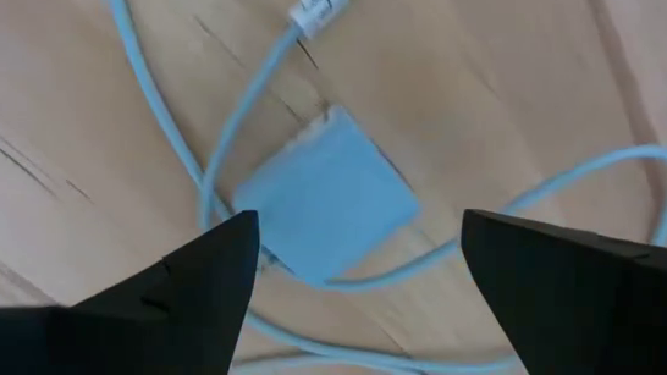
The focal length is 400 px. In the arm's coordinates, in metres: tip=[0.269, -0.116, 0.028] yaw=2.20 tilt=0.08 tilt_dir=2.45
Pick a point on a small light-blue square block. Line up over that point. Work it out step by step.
Small light-blue square block: pixel (326, 199)
Going straight down, the gripper lands at: (348, 185)
Offset right in the image ~ -0.007 m
Offset up in the image ~ -0.005 m
Image right, in the arm's axes = (cos(yaw), sin(yaw)) = (cos(2.20), sin(2.20)) = (-0.589, 0.808)
Image up, in the arm's axes = (-sin(yaw), cos(yaw)) = (-0.808, -0.589)
Move = offset right * image right + offset up * image up = -0.007 * (-0.589, 0.808) + (-0.005) * (-0.808, -0.589) = (0.008, -0.003) m
Goal = tip + move = (0.269, -0.116) + (0.008, -0.003) = (0.277, -0.119) m
Distance to move = sqrt(0.008**2 + (-0.003)**2) = 0.009 m
Lined up before moving (within 0.02 m)? 0.009 < 0.02, so yes
